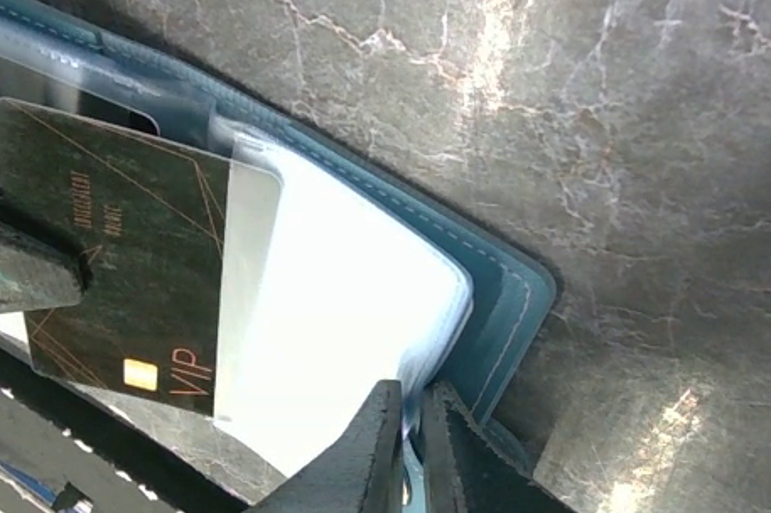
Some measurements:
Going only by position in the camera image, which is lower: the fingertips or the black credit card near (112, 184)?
the fingertips
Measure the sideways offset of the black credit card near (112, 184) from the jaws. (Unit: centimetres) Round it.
6 to the left
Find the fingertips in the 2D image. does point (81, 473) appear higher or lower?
lower
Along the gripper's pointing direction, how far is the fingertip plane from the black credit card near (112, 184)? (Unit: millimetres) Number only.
34
